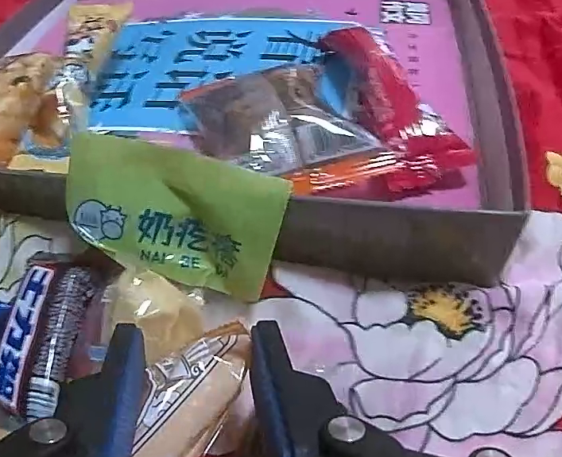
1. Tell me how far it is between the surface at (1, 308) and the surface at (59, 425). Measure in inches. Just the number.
4.2
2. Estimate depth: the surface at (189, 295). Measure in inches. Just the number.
5.9
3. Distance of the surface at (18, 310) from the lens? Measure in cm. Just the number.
15.5
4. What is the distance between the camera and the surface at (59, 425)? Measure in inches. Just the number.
3.0
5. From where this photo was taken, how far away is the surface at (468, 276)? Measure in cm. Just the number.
16.2
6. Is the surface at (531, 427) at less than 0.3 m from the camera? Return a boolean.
True
